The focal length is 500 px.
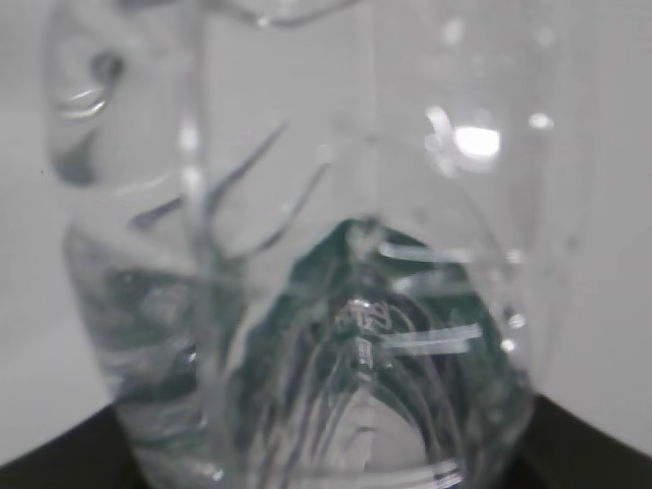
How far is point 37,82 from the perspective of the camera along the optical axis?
0.219 meters

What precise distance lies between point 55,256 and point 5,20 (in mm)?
103

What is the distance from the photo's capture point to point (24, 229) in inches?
8.63

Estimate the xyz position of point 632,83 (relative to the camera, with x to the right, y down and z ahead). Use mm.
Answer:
(223, -105, 370)

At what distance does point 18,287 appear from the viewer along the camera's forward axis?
219mm

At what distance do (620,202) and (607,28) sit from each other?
132 millimetres

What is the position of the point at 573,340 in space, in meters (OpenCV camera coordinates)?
(0.165, 0.078, 0.341)

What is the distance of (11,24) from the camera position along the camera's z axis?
0.665ft

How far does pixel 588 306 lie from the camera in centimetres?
34.4

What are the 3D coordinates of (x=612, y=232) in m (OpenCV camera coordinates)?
(0.198, 0.005, 0.351)

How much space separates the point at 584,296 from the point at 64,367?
1.050 feet

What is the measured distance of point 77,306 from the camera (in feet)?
0.833

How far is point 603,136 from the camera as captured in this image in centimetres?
36.5

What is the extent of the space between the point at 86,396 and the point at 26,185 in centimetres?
11.8

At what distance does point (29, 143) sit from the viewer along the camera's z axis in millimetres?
216

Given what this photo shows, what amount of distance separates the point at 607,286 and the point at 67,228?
0.337m

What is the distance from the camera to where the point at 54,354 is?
24.2 cm
